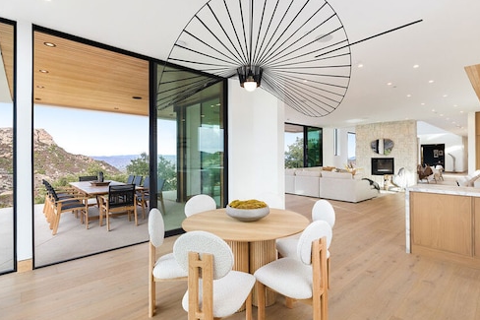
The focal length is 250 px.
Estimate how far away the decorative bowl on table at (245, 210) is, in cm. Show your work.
Edges: (226, 210), (269, 210)
True size ≈ 37.6 cm
Apparent size = 269 - 226 = 43 px
Distance = focal length · true size / apparent size = 250 · 37.6 / 43 = 218.6 cm
